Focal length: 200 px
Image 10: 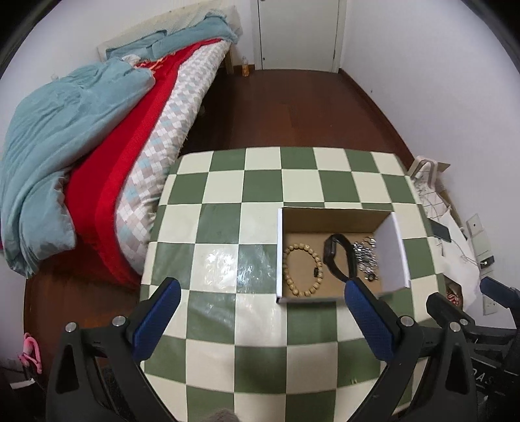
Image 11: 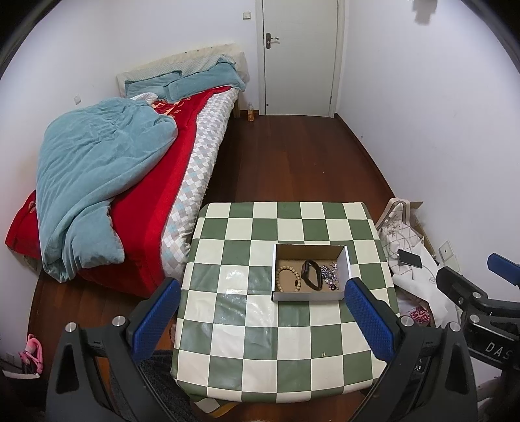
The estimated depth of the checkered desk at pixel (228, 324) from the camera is 0.414 meters.
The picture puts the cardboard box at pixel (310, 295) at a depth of 0.407 meters.
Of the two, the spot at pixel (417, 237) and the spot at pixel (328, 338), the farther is the spot at pixel (417, 237).
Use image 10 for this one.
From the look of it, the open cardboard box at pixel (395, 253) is 0.242 meters from the camera.
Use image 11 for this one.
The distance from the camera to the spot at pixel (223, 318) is 0.424 meters.
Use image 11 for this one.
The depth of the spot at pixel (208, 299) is 0.453 meters.
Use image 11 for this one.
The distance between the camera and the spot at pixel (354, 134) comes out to 1.745 meters.
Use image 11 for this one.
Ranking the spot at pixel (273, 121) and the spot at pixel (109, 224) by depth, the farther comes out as the spot at pixel (273, 121).
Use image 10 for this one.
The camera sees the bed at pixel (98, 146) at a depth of 0.411 meters.
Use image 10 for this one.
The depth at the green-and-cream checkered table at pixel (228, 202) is 0.362 meters.
